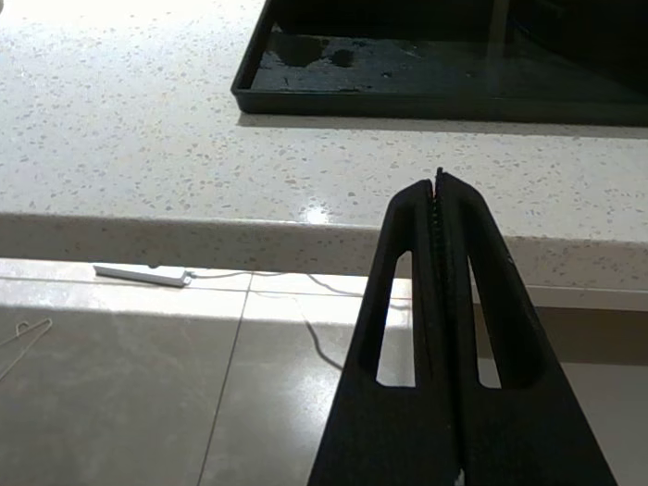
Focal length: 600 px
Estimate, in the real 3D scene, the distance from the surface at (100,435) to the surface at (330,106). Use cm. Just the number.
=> 93.2
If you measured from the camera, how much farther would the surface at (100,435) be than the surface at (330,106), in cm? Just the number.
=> 73.5
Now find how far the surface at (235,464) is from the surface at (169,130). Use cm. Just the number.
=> 82.3
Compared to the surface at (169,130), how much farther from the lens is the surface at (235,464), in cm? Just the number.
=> 69.3
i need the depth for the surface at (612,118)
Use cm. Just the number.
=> 33.0
